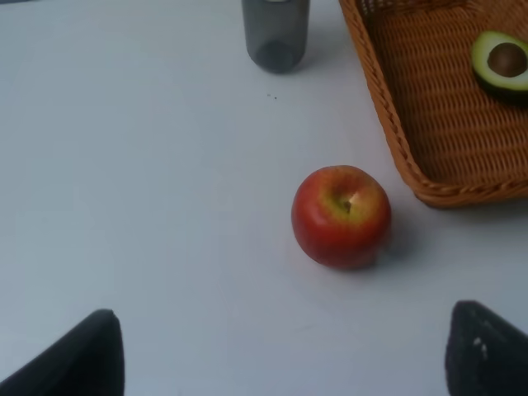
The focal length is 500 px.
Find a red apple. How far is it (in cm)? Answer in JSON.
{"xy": [341, 214], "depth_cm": 38.1}
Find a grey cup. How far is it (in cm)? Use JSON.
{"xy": [275, 31], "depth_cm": 48.4}
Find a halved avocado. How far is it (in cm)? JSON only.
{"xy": [501, 65], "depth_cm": 46.6}
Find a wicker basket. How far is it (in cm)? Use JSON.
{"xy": [417, 124], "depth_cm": 48.5}
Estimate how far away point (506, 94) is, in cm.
46.3
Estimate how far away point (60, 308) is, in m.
0.414
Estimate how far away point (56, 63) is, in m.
0.546
